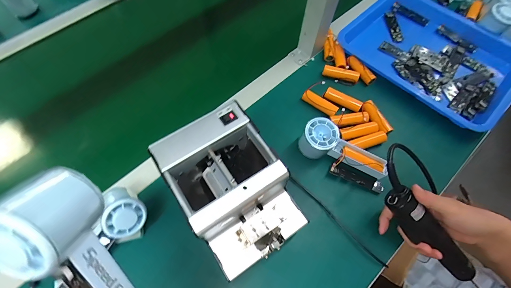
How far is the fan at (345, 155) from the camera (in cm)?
43.6
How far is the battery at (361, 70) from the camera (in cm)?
51.9
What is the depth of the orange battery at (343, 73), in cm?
52.2
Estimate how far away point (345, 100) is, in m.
0.487
